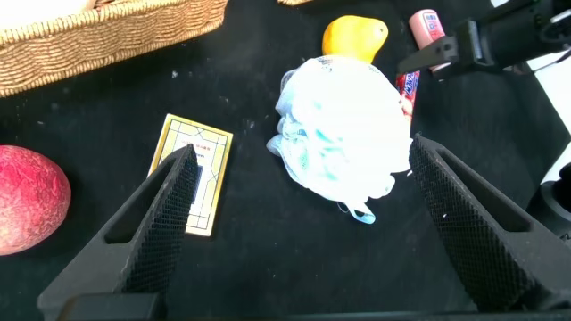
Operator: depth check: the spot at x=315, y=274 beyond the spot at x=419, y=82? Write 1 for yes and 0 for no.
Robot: 0
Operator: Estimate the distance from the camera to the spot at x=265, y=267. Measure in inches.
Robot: 10.9 inches
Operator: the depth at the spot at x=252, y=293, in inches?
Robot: 10.4 inches
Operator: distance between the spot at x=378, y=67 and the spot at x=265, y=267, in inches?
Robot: 12.6 inches
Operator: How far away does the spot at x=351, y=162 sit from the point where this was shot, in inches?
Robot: 9.9 inches
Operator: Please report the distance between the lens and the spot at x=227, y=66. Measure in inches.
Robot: 12.3 inches
